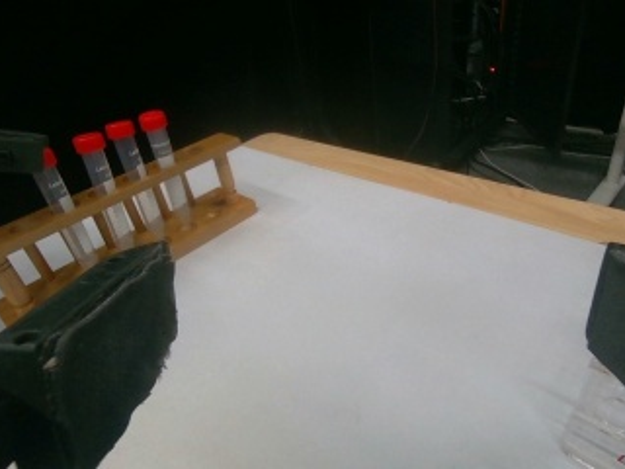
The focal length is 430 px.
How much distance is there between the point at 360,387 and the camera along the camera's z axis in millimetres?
265

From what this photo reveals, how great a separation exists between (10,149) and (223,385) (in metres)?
0.22

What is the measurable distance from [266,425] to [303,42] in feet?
4.86

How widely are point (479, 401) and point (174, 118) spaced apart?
1287 mm

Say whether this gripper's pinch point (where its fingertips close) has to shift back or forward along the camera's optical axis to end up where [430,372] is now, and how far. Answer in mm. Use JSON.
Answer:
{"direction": "forward", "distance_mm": 153}

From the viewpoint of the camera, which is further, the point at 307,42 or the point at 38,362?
the point at 307,42

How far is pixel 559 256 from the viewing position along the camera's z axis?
0.33 m

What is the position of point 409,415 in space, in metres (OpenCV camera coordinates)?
(0.056, 0.105, 0.243)

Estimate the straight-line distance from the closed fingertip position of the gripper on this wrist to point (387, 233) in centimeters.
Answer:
29.3

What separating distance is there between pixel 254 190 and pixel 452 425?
35.8cm

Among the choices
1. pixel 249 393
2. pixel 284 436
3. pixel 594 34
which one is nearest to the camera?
pixel 284 436

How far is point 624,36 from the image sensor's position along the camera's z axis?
1.62 meters

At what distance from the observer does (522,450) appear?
216 mm

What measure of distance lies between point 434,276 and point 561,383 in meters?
0.12

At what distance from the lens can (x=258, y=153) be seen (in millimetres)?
610

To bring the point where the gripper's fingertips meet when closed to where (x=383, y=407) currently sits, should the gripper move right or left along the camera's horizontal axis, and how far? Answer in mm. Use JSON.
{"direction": "right", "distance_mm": 27}

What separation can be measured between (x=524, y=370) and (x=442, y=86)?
1.44m

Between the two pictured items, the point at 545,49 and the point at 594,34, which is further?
the point at 594,34

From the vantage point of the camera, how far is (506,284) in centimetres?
31.7

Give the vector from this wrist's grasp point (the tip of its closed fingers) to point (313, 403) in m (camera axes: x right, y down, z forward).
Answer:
(-0.015, 0.097, 0.149)

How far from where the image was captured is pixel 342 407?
255 mm

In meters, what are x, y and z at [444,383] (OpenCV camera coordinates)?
(0.081, 0.092, 0.256)

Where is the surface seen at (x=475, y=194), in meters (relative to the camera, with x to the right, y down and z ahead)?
(0.185, -0.046, 0.472)

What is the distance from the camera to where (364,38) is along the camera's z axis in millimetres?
1462

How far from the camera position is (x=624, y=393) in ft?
0.56

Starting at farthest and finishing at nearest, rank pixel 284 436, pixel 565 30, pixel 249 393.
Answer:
pixel 565 30 > pixel 249 393 > pixel 284 436

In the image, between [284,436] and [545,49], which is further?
[545,49]
